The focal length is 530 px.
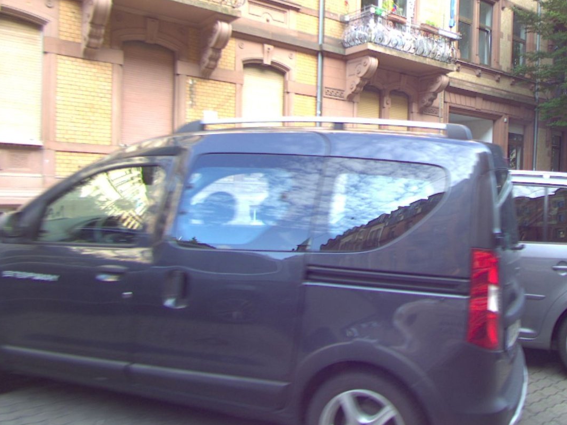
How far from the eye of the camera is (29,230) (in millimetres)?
3522

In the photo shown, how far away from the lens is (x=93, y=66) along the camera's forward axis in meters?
10.9

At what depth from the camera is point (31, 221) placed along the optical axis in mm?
3333

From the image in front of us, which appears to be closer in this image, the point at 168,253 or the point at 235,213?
the point at 168,253

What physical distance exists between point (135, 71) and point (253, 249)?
9614mm

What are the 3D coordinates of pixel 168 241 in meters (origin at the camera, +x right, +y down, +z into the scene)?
(-0.62, 0.15, 3.04)

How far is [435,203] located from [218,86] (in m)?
10.4

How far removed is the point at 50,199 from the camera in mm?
3539

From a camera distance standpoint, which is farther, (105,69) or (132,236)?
(105,69)

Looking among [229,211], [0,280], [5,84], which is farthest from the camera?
[5,84]

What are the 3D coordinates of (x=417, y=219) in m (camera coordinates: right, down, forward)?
(0.62, 0.03, 2.39)

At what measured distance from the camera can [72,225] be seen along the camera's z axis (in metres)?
3.67

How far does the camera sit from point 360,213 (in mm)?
3836

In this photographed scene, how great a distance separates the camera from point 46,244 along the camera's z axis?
350 cm

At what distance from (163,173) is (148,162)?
0.56ft

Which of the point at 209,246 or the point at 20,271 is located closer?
the point at 209,246

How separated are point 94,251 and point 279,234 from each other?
114 cm

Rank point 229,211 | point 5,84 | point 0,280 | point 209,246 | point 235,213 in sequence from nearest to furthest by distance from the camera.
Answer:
point 209,246 → point 229,211 → point 235,213 → point 0,280 → point 5,84

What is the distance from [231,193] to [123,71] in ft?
29.9

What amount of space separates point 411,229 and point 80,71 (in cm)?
981

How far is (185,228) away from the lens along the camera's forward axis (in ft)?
9.97

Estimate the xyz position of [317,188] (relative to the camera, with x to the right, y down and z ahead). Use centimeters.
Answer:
(18, -12, 271)

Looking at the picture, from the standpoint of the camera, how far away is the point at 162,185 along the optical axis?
10.3 ft
